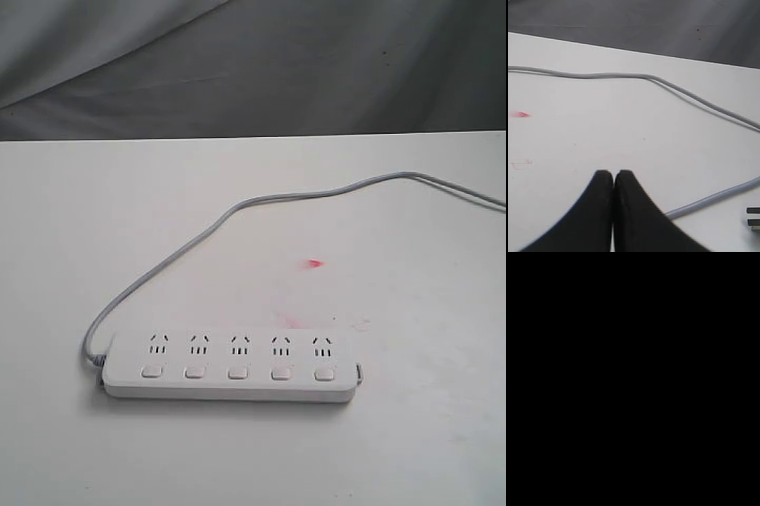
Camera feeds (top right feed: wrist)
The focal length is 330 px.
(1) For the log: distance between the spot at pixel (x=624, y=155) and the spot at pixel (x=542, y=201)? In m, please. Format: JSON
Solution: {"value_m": 0.121}
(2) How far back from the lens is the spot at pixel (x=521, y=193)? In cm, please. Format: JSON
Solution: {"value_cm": 34.3}
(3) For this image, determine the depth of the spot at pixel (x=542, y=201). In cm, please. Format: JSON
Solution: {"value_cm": 33.9}
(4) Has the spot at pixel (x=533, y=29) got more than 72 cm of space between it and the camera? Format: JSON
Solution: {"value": true}
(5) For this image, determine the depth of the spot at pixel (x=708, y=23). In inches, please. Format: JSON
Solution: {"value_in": 44.2}
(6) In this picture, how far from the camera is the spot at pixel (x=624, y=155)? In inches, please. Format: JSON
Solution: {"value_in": 16.5}
